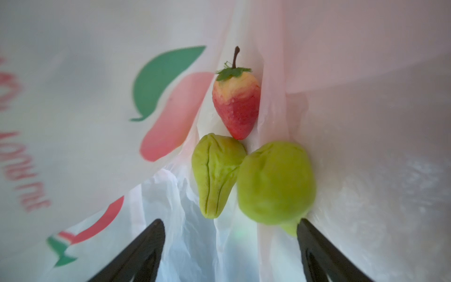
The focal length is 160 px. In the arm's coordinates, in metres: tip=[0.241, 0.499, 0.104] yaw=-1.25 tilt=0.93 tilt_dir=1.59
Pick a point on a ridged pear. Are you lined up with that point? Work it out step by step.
Ridged pear: at (215, 175)
Going straight down, the gripper lands at: (260, 206)
Error right in the picture ≈ -0.072 m
Error up in the picture ≈ -0.008 m (measured parallel to the ground, though from here the point appears above the landing spot)
Picture right, in the arm's axes = (cos(yaw), sin(yaw)) = (cos(-1.25), sin(-1.25)) = (0.315, -0.949)
Picture up, in the arm's axes = (-sin(yaw), cos(yaw)) = (0.949, 0.315)
Move = error right × picture right + error up × picture up = -0.072 × (0.315, -0.949) + (-0.008) × (0.949, 0.315) = (-0.030, 0.066) m
Goal = tip + move = (0.241, 0.499) + (-0.030, 0.066) = (0.211, 0.565) m
Distance to move = √((-0.030)² + 0.066²) = 0.072 m
Lined up (within 0.02 m)? 0.072 ≥ 0.02, so no
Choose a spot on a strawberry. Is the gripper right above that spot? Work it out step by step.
Strawberry: at (235, 104)
Going straight down, the gripper lands at: (260, 206)
Error right in the picture ≈ -0.048 m
Error up in the picture ≈ 0.065 m
Picture right, in the arm's axes = (cos(yaw), sin(yaw)) = (cos(-1.25), sin(-1.25)) = (0.315, -0.949)
Picture up, in the arm's axes = (-sin(yaw), cos(yaw)) = (0.949, 0.315)
Move = error right × picture right + error up × picture up = -0.048 × (0.315, -0.949) + 0.065 × (0.949, 0.315) = (0.047, 0.066) m
Goal = tip + move = (0.241, 0.499) + (0.047, 0.066) = (0.288, 0.565) m
Distance to move = √(0.047² + 0.066²) = 0.081 m
Lined up (within 0.02 m)? 0.081 ≥ 0.02, so no
